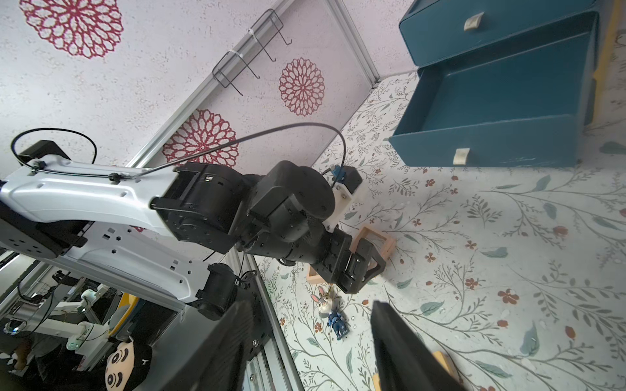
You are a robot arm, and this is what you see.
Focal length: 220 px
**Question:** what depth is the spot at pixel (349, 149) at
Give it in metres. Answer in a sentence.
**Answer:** From where the picture was taken, the spot at pixel (349, 149) is about 0.653 m away.

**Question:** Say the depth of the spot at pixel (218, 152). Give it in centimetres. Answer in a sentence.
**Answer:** Measured from the camera, the spot at pixel (218, 152) is 68.7 cm away.

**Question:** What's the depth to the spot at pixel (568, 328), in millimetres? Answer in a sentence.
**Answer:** Seen from the camera, the spot at pixel (568, 328) lies at a depth of 211 mm.

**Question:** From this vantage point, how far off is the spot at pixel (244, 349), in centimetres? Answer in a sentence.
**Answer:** In camera coordinates, the spot at pixel (244, 349) has a depth of 8.4 cm.

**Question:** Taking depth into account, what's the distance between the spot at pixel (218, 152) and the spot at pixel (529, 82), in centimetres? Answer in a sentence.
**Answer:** The distance of the spot at pixel (218, 152) from the spot at pixel (529, 82) is about 70.6 cm.

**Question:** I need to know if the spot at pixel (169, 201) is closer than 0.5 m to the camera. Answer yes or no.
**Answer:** yes

